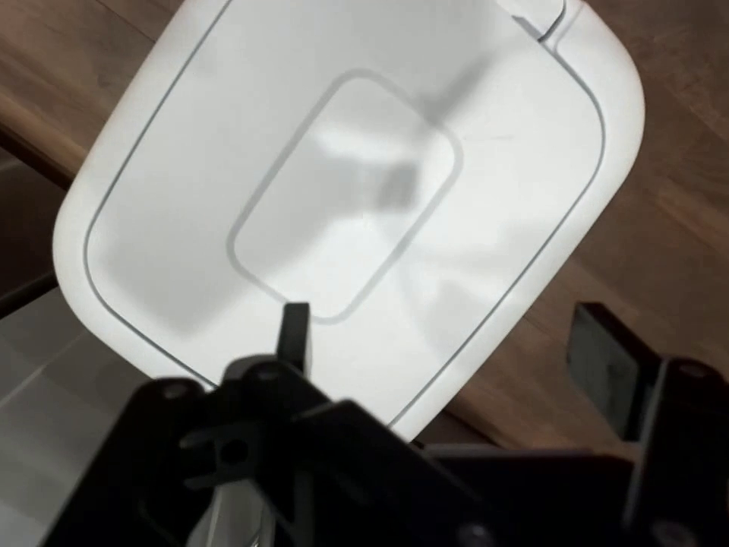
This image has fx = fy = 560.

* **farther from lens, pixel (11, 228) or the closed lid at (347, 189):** Pixel (11, 228)
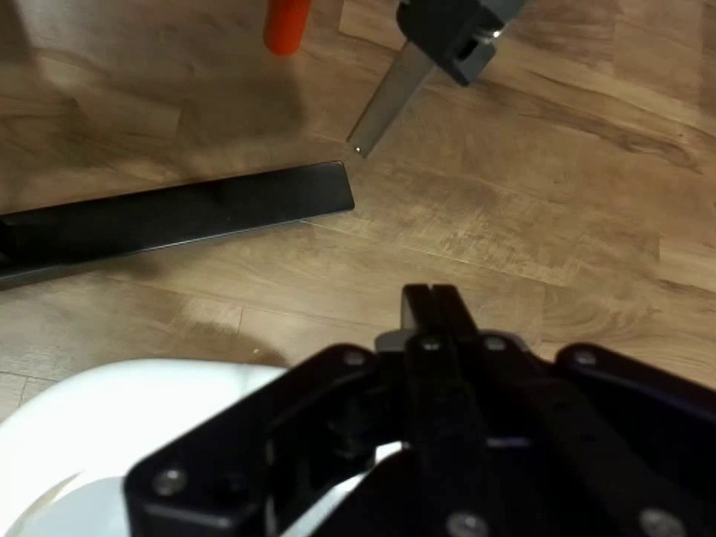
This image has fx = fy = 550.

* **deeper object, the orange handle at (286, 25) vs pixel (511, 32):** Pixel (511, 32)
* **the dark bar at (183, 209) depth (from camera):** 77.5 centimetres
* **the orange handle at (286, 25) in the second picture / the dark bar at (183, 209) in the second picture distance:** 31.7 centimetres
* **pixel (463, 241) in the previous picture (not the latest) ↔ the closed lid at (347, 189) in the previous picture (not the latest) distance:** 8.6 centimetres
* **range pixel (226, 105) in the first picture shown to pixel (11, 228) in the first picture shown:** 45.5 centimetres
